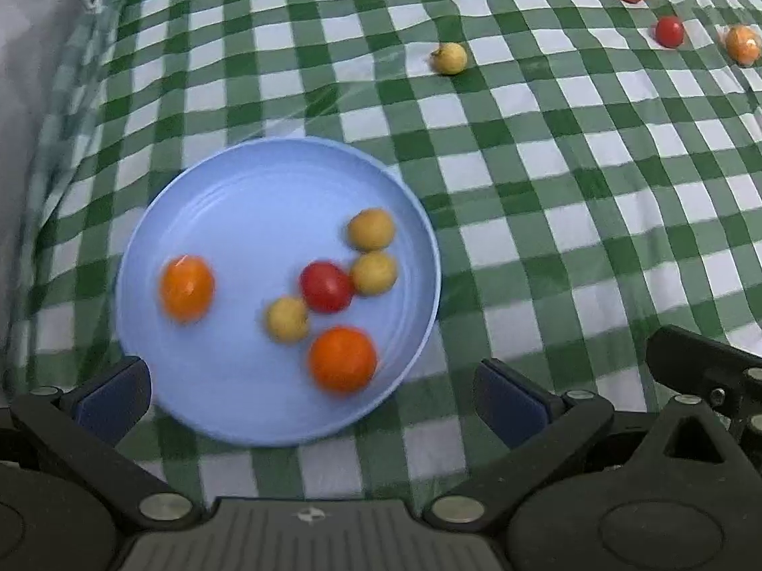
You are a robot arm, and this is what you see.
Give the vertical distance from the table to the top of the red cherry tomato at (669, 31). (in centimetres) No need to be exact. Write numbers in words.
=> Two centimetres
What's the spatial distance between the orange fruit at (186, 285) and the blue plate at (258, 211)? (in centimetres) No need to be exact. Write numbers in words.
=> Seven centimetres
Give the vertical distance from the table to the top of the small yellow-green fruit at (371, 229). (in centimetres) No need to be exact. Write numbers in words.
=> Two centimetres
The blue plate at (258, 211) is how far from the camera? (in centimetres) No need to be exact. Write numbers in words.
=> Thirty-three centimetres
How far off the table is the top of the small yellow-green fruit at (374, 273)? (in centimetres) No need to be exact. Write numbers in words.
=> Two centimetres
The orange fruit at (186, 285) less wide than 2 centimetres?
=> No
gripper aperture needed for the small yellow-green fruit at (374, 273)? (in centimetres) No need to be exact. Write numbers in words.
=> Three centimetres
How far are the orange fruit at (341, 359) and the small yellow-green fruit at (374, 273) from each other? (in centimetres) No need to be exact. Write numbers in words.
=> Six centimetres
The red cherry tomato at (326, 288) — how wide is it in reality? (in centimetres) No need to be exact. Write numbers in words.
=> Three centimetres
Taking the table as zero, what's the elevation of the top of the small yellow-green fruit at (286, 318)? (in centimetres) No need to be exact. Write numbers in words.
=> Two centimetres
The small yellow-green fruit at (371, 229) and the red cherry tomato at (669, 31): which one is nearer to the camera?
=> The small yellow-green fruit
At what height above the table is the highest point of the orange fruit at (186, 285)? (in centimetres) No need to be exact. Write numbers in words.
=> Three centimetres
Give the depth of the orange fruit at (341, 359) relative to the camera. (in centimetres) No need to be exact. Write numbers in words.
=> Twenty-six centimetres
